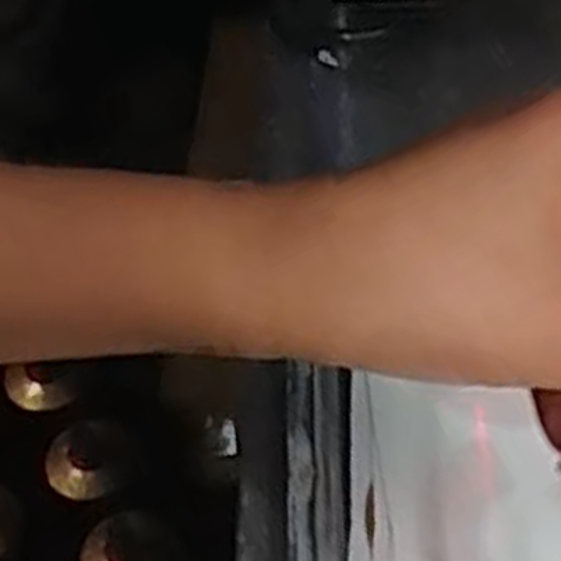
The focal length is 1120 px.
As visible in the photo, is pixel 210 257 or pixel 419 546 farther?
pixel 419 546

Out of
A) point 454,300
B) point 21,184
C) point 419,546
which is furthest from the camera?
point 419,546

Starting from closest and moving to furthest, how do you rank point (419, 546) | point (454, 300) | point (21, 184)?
point (454, 300)
point (21, 184)
point (419, 546)

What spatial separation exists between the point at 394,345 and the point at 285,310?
25 millimetres

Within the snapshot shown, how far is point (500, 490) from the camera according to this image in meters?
0.430

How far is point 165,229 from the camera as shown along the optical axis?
0.833ft

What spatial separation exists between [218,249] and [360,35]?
38.9 cm

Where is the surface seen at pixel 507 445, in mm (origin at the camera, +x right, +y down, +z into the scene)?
(88, 64, 441)

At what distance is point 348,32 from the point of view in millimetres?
608

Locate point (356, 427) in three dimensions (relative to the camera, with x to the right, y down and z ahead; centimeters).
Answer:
(2.9, 5.6, 43.2)

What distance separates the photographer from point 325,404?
0.433m

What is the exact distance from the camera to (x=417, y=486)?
426 mm

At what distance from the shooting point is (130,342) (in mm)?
291

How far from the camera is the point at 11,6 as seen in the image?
136.7 centimetres

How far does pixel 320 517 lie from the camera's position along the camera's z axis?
0.406 m

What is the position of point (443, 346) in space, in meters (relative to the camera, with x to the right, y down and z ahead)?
(0.036, 0.014, 0.247)

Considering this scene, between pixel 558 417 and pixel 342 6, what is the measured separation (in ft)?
1.178

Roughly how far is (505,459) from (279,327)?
0.215 meters

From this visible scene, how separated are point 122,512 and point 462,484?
0.518 m

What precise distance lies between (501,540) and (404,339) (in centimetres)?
19.8

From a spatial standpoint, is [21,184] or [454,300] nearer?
[454,300]

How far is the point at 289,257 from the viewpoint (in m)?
0.246
